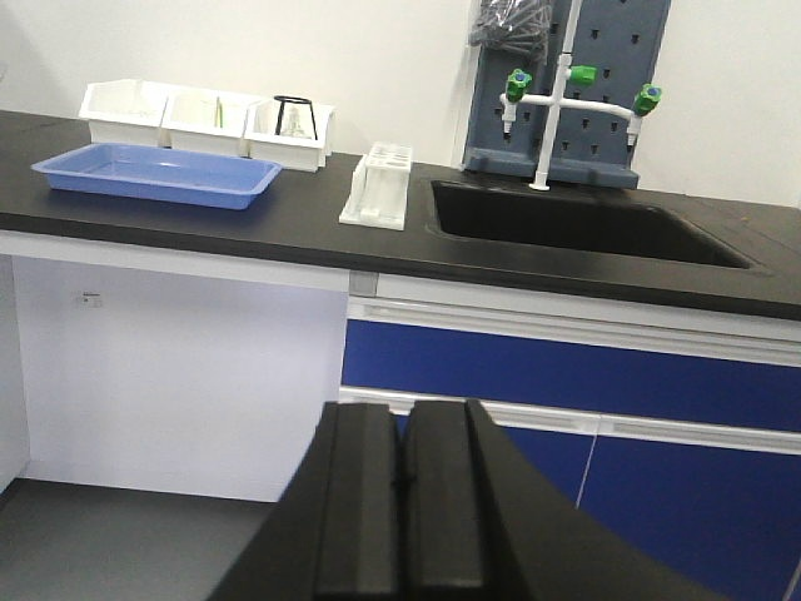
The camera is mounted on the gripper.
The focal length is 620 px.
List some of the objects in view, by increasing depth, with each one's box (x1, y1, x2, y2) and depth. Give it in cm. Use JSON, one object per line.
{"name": "blue drawer cabinet", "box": [343, 319, 801, 432], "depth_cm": 87.8}
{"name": "white plastic bin", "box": [339, 143, 412, 230], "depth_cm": 93.3}
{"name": "blue drawer cabinet", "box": [581, 437, 801, 601], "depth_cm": 97.7}
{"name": "white lab faucet", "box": [499, 0, 661, 190], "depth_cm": 110.1}
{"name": "blue plastic tray", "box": [33, 144, 282, 209], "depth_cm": 110.3}
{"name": "white plastic bin", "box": [245, 99, 334, 172], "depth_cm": 122.5}
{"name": "white plastic bin", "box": [163, 88, 264, 157], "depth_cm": 129.5}
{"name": "white plastic bin", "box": [79, 79, 176, 146], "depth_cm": 131.1}
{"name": "black sink", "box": [432, 182, 750, 268], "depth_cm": 133.4}
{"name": "blue pegboard", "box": [464, 0, 670, 188], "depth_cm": 138.0}

